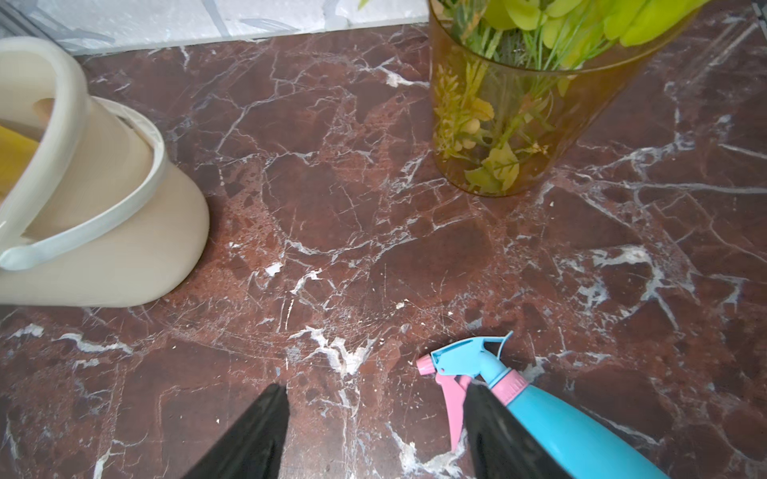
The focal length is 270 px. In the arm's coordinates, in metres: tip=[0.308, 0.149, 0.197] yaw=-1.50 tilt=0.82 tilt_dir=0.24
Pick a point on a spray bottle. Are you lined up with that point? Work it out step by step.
Spray bottle: at (592, 454)
Going straight down, the gripper lands at: (409, 362)
Error right in the image: about 0.127 m
Error up in the image: about -0.050 m
Image right, in the arm's axes = (cos(yaw), sin(yaw)) = (cos(-1.50), sin(-1.50)) = (0.071, -0.997)
Image up, in the arm's axes = (-sin(yaw), cos(yaw)) = (0.997, 0.071)
Move = error right * image right + error up * image up = 0.127 * (0.071, -0.997) + (-0.050) * (0.997, 0.071) = (-0.041, -0.130) m
Target = tip + move = (0.308, 0.149) + (-0.041, -0.130) = (0.267, 0.019) m
Distance to move = sqrt((-0.041)^2 + (-0.130)^2) = 0.136 m
Lined up (within 0.02 m)? 0.136 >= 0.02, so no
